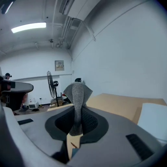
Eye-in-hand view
Tell which is farther away: the surface at 79,69 or the grey knitted cloth near 78,97. Answer: the surface at 79,69
Please identify which of the surface at 118,96 and the surface at 99,88 is nearest the camera. Answer: the surface at 118,96
Compared to the surface at 79,90, how much farther from the lens is the surface at 72,35? Measure in m. Answer: 1.62 m
Tell me the distance from the viewpoint to the surface at 62,70. Measure in m. Answer: 2.29 m
Looking at this photo, what's the depth of the surface at 66,46? Measure in m. Answer: 2.26 m
Tell me the distance between the surface at 99,88 and the grey knitted cloth near 78,97. Measure in m. Answer: 1.16 m
What's the as-the-crow-flies distance from the surface at 118,96 to the surface at 66,46? Measure in m. Answer: 3.11 m
